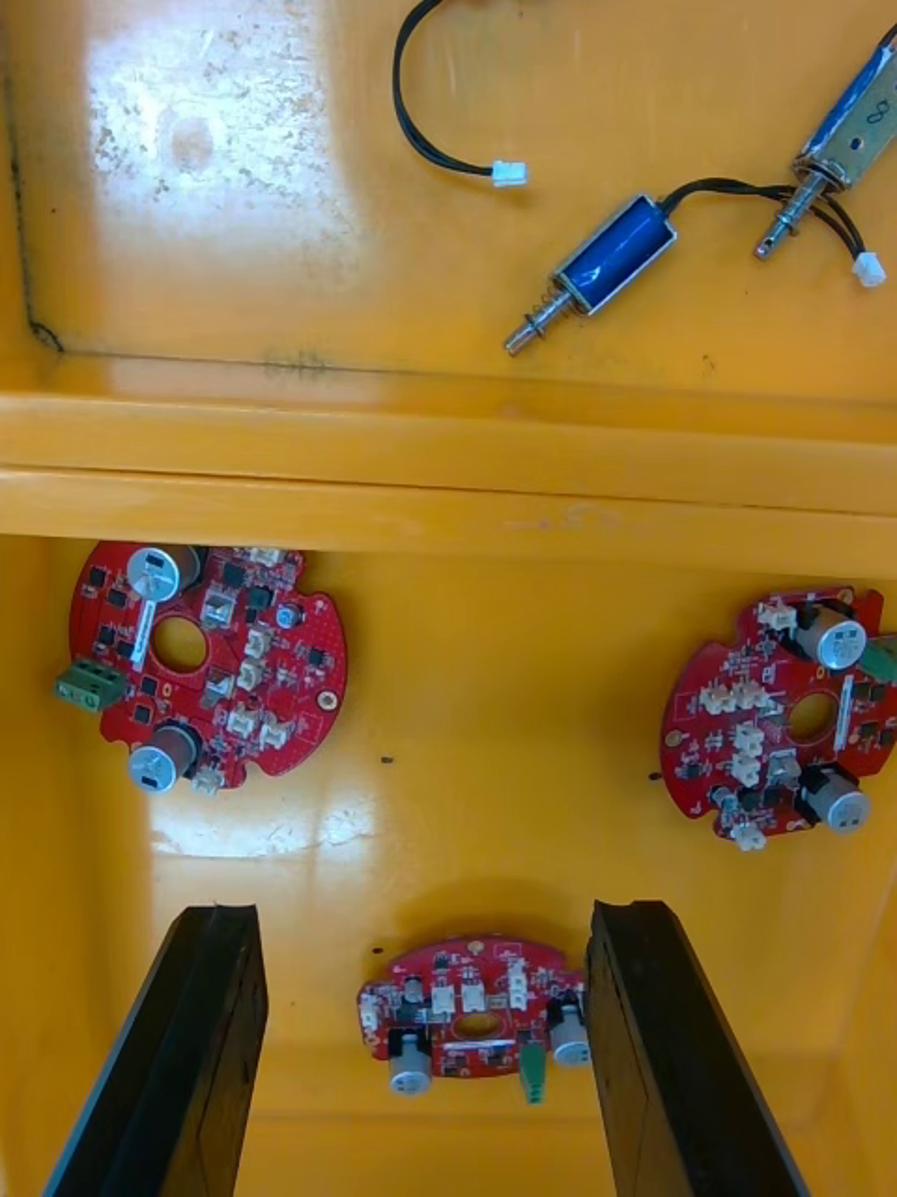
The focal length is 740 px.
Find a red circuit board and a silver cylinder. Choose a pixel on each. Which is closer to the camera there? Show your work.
Red circuit board: at (494, 975), depth: about 27.0 cm
Silver cylinder: at (169, 754), depth: about 22.2 cm
Depths: 22.2 < 27.0
Closer to the camera: silver cylinder
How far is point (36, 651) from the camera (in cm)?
22.4
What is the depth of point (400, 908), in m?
0.275
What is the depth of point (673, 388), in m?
0.215
